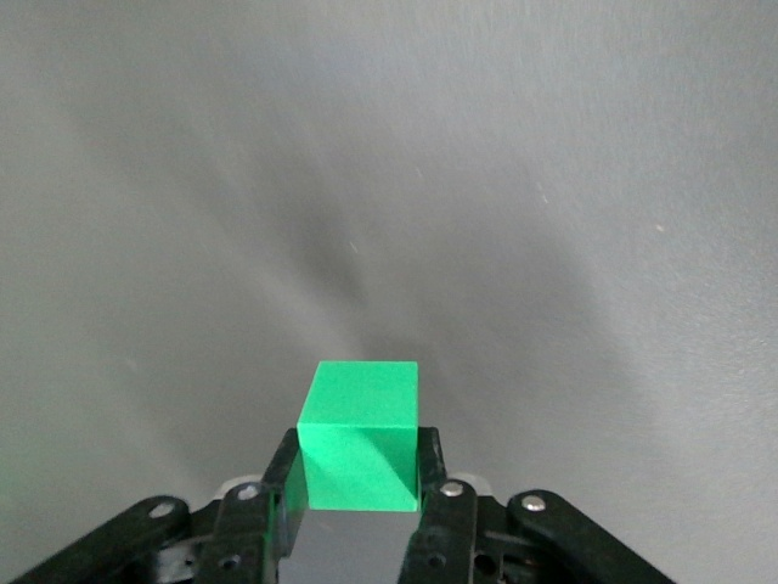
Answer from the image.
| estimated width of the green cube @ (358, 426) | 3.5 cm |
